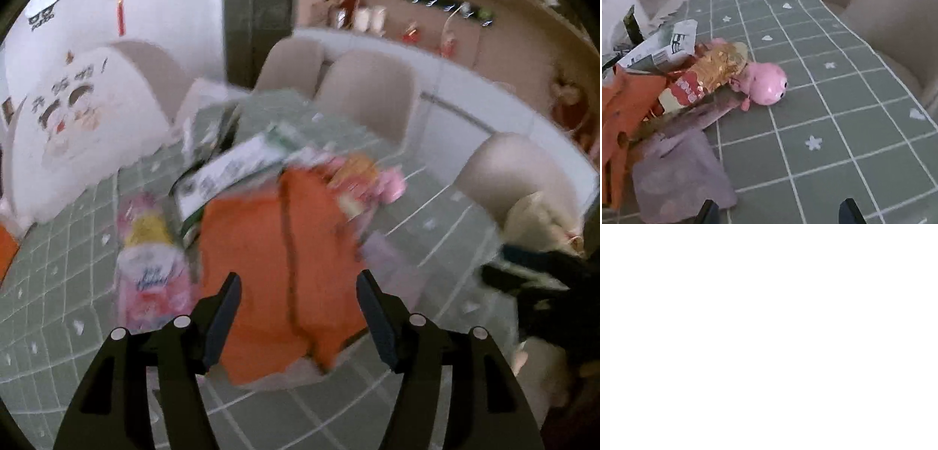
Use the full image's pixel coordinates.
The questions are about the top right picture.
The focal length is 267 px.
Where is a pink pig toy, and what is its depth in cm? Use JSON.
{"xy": [765, 82], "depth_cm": 22.4}
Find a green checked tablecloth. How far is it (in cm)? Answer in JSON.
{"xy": [822, 151], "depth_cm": 20.7}
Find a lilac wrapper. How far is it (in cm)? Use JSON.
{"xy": [679, 182], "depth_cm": 19.1}
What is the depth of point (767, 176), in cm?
19.9
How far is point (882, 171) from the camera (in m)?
0.187
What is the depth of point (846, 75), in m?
0.264
